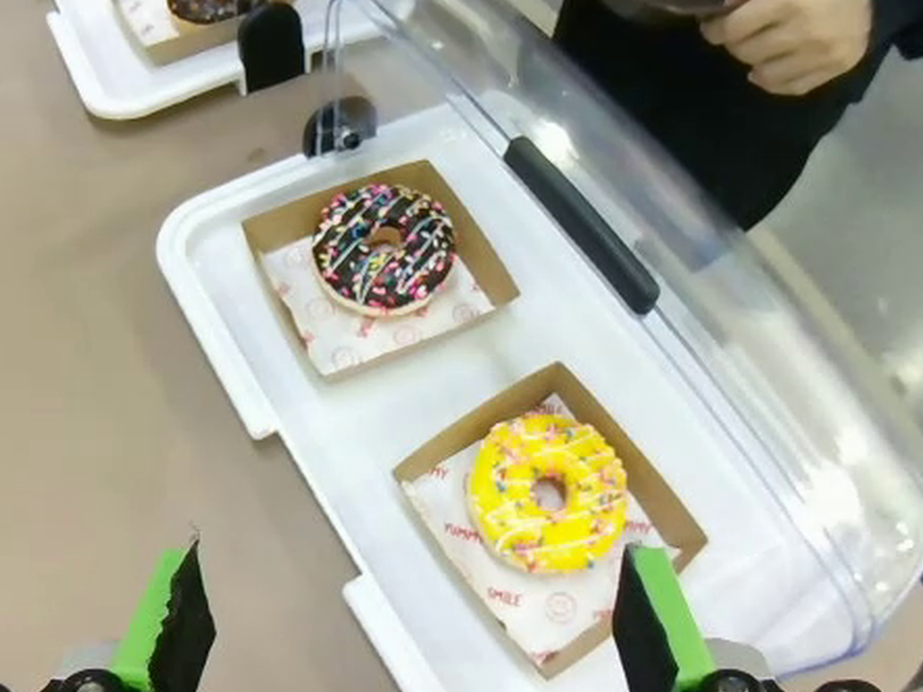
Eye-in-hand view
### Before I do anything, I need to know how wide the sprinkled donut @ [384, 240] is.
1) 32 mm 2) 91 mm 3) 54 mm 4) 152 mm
2

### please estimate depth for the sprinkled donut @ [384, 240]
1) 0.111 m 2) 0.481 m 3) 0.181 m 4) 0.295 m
2

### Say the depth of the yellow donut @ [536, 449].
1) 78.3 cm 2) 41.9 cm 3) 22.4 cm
2

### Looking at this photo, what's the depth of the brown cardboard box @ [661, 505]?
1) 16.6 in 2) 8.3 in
1

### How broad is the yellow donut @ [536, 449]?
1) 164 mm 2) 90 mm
2

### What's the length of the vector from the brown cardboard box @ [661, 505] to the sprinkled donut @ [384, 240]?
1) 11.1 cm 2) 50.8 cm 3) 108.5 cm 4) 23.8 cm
4

